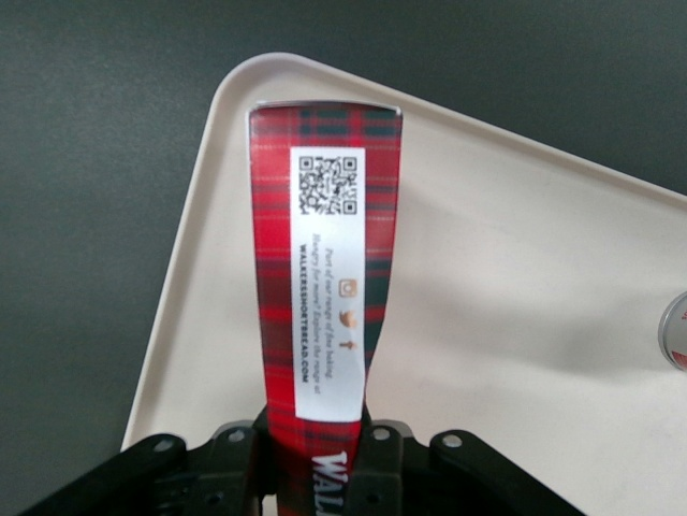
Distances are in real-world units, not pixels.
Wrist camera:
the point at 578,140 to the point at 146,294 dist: 24.9 cm
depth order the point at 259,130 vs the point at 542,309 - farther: The point at 542,309
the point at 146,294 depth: 21.7 cm
